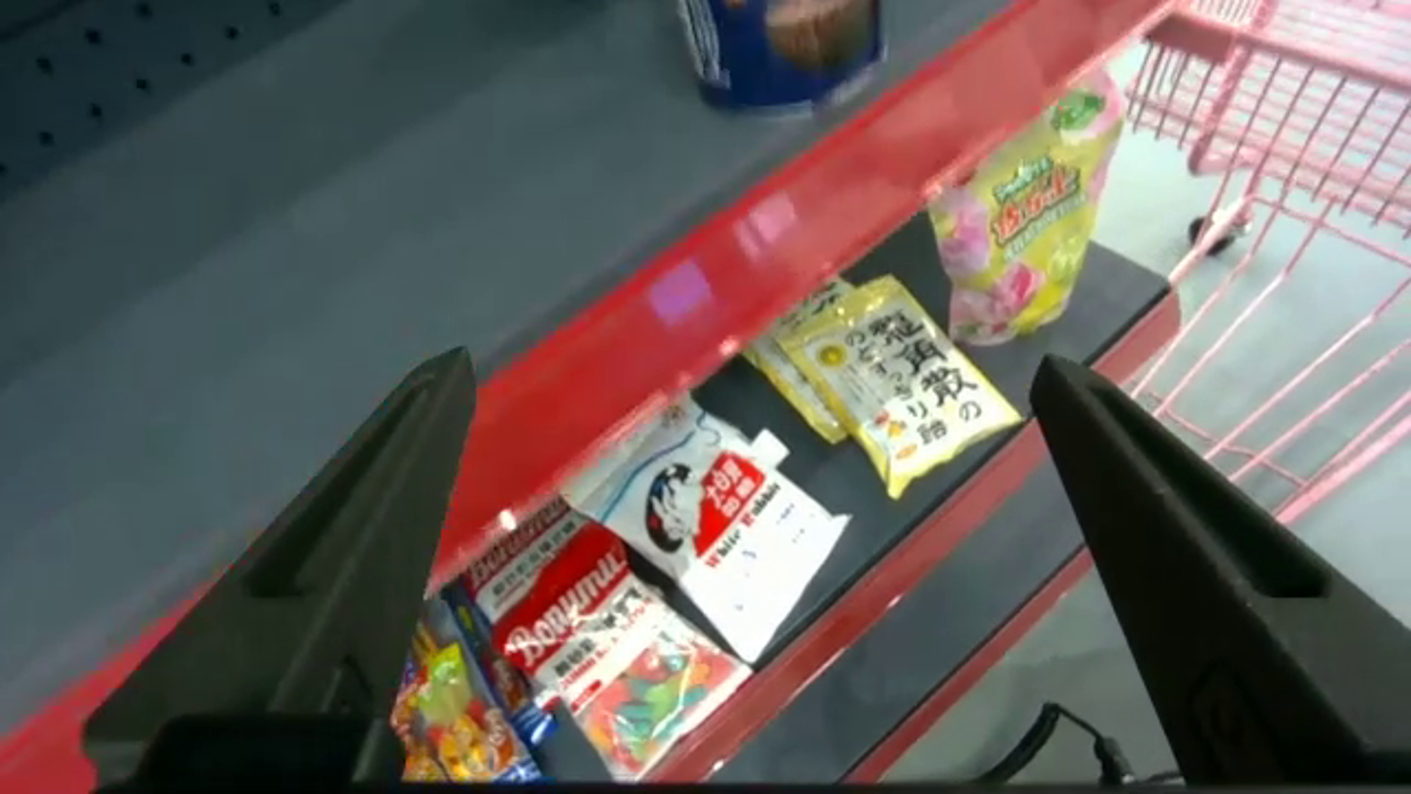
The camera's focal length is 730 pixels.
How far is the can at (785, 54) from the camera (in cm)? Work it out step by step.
Actual size ~ 6.0 cm
Opposite edges: (693, 54), (880, 54)
Size in the image = 880 - 693 = 187 px
Distance from the camera = focal length * actual size / size in the image = 730 * 6.0 / 187 = 23.4 cm
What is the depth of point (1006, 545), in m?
0.956
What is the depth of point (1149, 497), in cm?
9.7
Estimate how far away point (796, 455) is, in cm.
63.6
